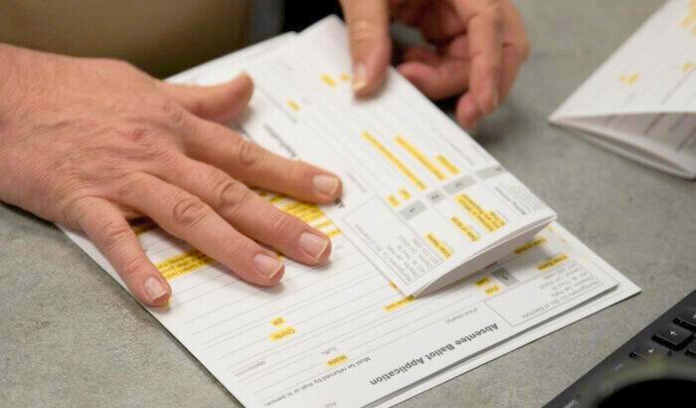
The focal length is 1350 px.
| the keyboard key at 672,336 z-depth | 658mm |
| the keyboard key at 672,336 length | 18mm |
